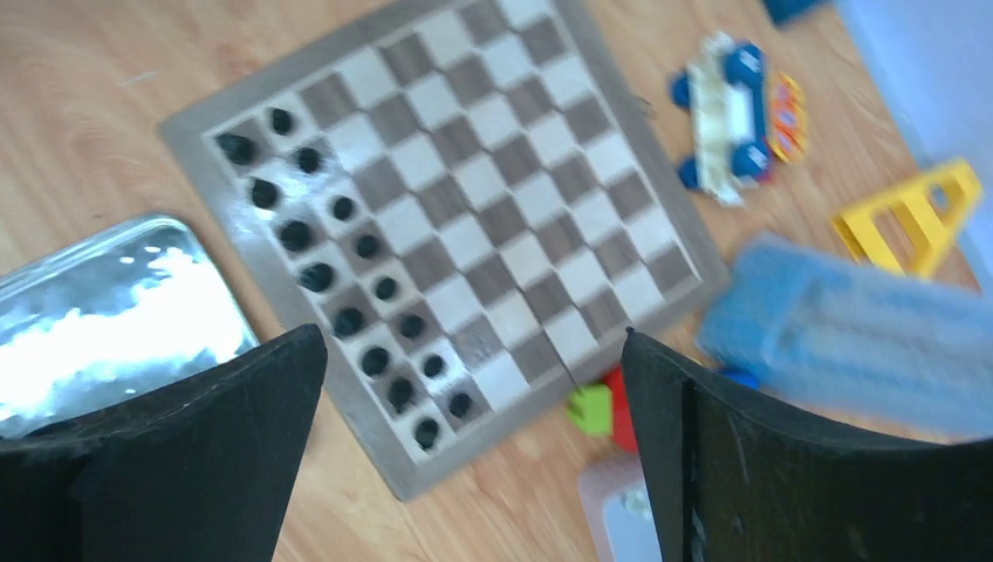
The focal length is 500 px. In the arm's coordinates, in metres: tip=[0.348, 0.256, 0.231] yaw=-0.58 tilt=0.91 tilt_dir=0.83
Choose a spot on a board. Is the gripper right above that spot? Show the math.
Board: pixel (429, 169)
Where the gripper would land: (428, 310)
Error right in the image ≈ 0.001 m
Error up in the image ≈ 0.094 m
Image right, in the arm's axes = (cos(yaw), sin(yaw)) = (cos(-0.58), sin(-0.58)) = (0.836, -0.548)
Image up, in the arm's axes = (-sin(yaw), cos(yaw)) = (0.548, 0.836)
Move = error right × image right + error up × image up = 0.001 × (0.836, -0.548) + 0.094 × (0.548, 0.836) = (0.052, 0.078) m
New position = tip + move = (0.348, 0.256) + (0.052, 0.078) = (0.400, 0.334) m
Length of the move = √(0.052² + 0.078²) = 0.094 m
Lined up (within 0.02 m)? 0.094 ≥ 0.02, so no
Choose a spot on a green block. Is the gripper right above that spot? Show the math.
Green block: pixel (590, 398)
Where the gripper would land: (428, 310)
Error right in the image ≈ 0.110 m
Error up in the image ≈ -0.063 m
Image right, in the arm's axes = (cos(yaw), sin(yaw)) = (cos(-0.58), sin(-0.58)) = (0.836, -0.548)
Image up, in the arm's axes = (-sin(yaw), cos(yaw)) = (0.548, 0.836)
Move = error right × image right + error up × image up = 0.110 × (0.836, -0.548) + (-0.063) × (0.548, 0.836) = (0.057, -0.113) m
New position = tip + move = (0.348, 0.256) + (0.057, -0.113) = (0.405, 0.143) m
Length of the move = √(0.057² + (-0.113)²) = 0.127 m
Lined up (within 0.02 m)? 0.127 ≥ 0.02, so no
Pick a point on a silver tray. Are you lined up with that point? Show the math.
Silver tray: pixel (122, 319)
Where the gripper would land: (428, 310)
Error right in the image ≈ -0.195 m
Error up in the image ≈ -0.003 m
Image right, in the arm's axes = (cos(yaw), sin(yaw)) = (cos(-0.58), sin(-0.58)) = (0.836, -0.548)
Image up, in the arm's axes = (-sin(yaw), cos(yaw)) = (0.548, 0.836)
Move = error right × image right + error up × image up = -0.195 × (0.836, -0.548) + (-0.003) × (0.548, 0.836) = (-0.165, 0.104) m
New position = tip + move = (0.348, 0.256) + (-0.165, 0.104) = (0.183, 0.360) m
Length of the move = √((-0.165)² + 0.104²) = 0.195 m
Lined up (within 0.02 m)? 0.195 ≥ 0.02, so no
